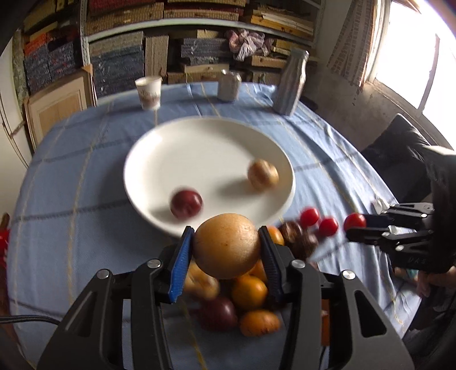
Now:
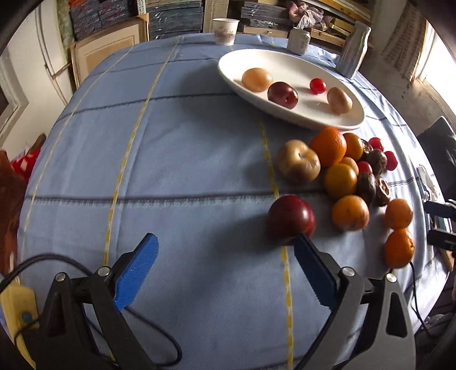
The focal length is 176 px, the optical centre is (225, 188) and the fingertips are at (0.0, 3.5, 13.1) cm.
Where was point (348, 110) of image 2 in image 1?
[273, 184]
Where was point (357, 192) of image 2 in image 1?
[266, 305]
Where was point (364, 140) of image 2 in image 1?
[291, 222]
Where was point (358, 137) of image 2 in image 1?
[282, 224]
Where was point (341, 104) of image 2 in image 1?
[262, 183]
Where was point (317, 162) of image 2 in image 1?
[213, 282]
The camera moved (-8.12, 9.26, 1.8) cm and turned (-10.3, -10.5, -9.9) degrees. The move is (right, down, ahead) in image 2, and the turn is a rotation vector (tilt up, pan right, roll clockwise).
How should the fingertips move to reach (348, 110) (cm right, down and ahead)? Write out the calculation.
Match in image 1: (273, 184)
Lens distortion: too large to triangulate
Estimated depth ≈ 20.7 cm
Right of the camera ≈ 19.6 cm
Down from the camera ≈ -12.3 cm
Offset = (right, down, depth) - fingertips = (19.6, -12.3, 20.7) - (0.0, 3.5, 13.1) = (19.6, -15.8, 7.6) cm
Would closing now pinch that exact spot? no
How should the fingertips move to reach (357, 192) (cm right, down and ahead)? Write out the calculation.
Match in image 1: (266, 305)
Lens distortion: too large to triangulate
Estimated depth ≈ 13.9 cm
Right of the camera ≈ 13.2 cm
Down from the camera ≈ 0.5 cm
Offset = (right, down, depth) - fingertips = (13.2, 0.5, 13.9) - (0.0, 3.5, 13.1) = (13.2, -3.0, 0.8) cm
Would closing now pinch that exact spot? no
